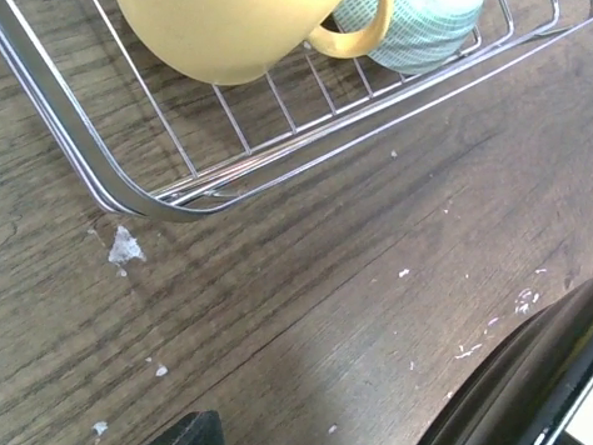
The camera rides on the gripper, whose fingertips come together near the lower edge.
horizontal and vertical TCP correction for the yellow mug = left: 52 mm, up: 77 mm
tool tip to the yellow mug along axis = 130 mm
